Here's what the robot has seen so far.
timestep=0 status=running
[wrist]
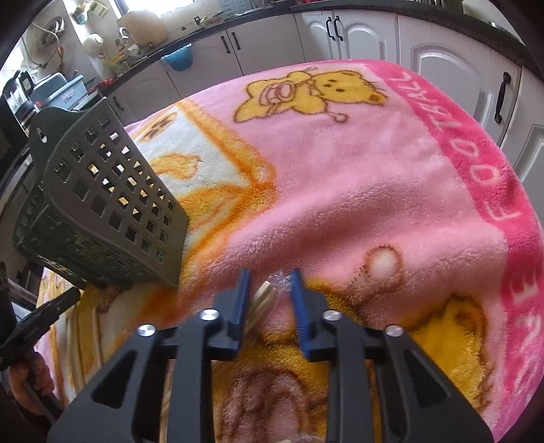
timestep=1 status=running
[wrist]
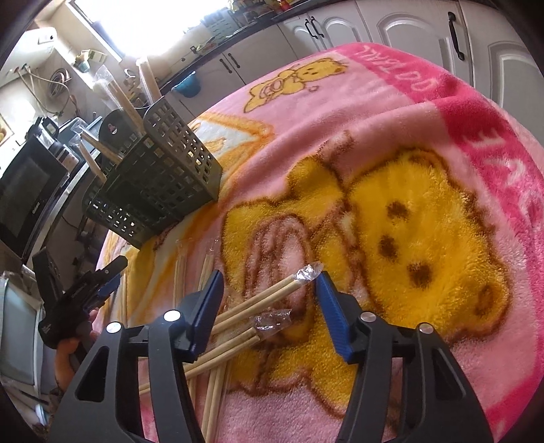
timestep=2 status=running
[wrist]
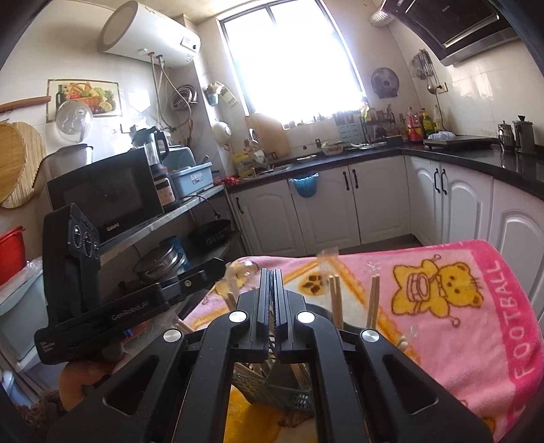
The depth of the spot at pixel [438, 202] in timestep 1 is 10 centimeters.
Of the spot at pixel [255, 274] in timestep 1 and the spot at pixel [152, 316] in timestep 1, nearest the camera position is the spot at pixel [255, 274] in timestep 1.
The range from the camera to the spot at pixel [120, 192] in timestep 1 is 19 centimeters.
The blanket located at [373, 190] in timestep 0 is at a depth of 13 centimeters.
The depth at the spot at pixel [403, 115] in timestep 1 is 13 centimeters.
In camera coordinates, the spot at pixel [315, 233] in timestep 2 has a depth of 145 centimeters.
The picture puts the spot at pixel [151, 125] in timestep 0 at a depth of 36 centimeters.
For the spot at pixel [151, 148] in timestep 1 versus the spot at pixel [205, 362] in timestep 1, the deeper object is the spot at pixel [151, 148] in timestep 1.
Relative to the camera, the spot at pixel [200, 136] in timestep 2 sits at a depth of 159 centimeters.
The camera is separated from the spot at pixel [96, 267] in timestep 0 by 12 centimeters.
